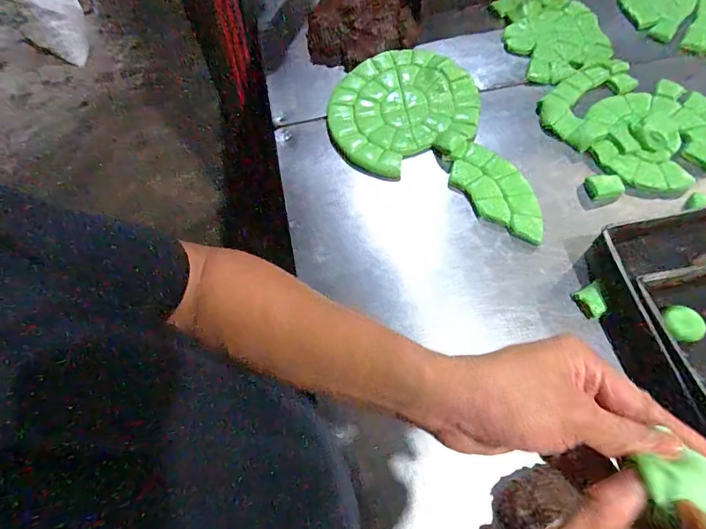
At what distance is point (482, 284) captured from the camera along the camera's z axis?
2.079 ft

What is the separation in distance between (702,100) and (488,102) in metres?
0.399

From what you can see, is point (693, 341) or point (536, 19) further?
point (536, 19)

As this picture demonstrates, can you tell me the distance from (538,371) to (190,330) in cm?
23.4

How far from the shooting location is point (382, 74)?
0.850m

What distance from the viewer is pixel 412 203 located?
2.321 ft

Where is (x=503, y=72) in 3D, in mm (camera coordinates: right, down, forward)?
(311, -397, 857)

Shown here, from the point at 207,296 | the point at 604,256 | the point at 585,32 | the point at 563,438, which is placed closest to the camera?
the point at 563,438

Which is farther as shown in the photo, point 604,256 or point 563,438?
point 604,256

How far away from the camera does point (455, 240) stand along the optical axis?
0.674 metres

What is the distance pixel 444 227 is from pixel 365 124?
25.7 cm

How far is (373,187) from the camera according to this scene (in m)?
0.724

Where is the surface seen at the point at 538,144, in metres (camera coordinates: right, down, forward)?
(0.340, -0.221, 0.763)

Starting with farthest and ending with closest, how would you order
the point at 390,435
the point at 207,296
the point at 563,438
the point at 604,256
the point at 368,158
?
the point at 368,158, the point at 604,256, the point at 390,435, the point at 207,296, the point at 563,438

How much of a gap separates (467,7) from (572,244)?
2.176 feet

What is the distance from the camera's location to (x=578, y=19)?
0.896 metres

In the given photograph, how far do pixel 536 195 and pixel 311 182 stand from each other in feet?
1.277

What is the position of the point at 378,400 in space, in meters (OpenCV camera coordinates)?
(0.016, 0.084, 0.256)

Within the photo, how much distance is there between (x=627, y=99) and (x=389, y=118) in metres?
0.449

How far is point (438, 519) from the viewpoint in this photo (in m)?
0.482

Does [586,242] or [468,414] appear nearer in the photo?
[468,414]

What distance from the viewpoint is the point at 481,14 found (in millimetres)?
990

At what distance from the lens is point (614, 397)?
232mm
